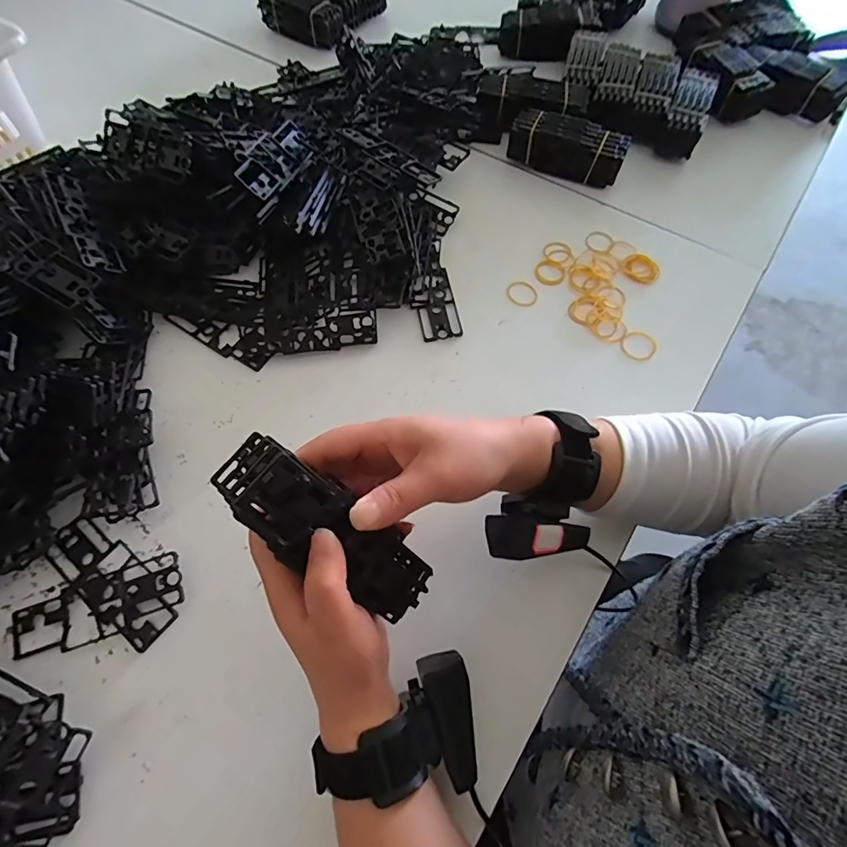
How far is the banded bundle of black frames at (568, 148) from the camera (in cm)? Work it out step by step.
Endpoints: (510, 130), (622, 162)
Real size ~ 13.3 cm
Apparent size = sqrt((622 - 510)**2 + (162 - 130)**2) = 116 px
Focal length ~ 470 px
Depth = focal length * real size / apparent size = 470 * 13.3 / 116 = 53.9 cm
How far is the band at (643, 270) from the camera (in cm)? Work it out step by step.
Endpoints: (624, 258), (657, 280)
Real size ~ 3.9 cm
Apparent size = sqrt((657 - 624)**2 + (280 - 258)**2) = 40 px
Depth = focal length * real size / apparent size = 470 * 3.9 / 40 = 45.8 cm
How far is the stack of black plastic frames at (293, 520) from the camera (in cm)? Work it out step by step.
Endpoints: (229, 458), (417, 606)
Real size ~ 12.9 cm
Apparent size = sqrt((417 - 229)**2 + (606 - 458)**2) = 239 px
Depth = focal length * real size / apparent size = 470 * 12.9 / 239 = 25.4 cm
